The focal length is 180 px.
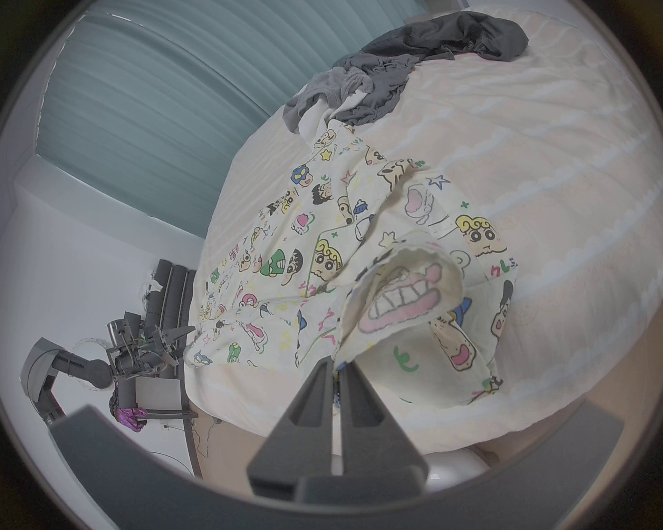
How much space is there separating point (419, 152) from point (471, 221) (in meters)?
0.118

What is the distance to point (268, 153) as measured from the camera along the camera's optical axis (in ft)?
1.825

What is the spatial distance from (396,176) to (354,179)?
0.059 m

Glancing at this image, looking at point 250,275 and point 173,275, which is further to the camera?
point 173,275

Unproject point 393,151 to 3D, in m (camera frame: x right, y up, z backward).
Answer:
(0.086, 0.157, -0.214)

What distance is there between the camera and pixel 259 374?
217mm

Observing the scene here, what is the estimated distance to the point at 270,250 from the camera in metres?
0.285

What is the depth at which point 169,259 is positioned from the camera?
154.1 cm

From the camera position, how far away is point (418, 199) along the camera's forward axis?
168mm

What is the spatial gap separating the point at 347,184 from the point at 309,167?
0.126 m

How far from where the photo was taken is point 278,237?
0.914 ft

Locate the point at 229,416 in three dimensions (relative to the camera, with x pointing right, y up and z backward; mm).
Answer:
(-193, -285, -243)

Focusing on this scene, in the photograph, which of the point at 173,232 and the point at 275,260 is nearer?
the point at 275,260

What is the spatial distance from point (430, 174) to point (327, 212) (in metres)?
0.137

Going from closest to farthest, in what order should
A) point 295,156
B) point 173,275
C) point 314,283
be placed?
point 314,283 → point 295,156 → point 173,275

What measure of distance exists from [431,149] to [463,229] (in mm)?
117

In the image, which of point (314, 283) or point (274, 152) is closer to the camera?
point (314, 283)

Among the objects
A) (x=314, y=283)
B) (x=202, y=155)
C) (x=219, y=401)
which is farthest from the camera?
(x=202, y=155)

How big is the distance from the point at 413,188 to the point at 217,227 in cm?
69.2

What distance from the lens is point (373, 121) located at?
10.60 inches

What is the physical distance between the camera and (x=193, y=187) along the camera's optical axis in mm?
1425

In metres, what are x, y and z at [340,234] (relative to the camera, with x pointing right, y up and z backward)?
(0.010, 0.035, -0.200)

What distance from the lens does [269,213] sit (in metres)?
0.339
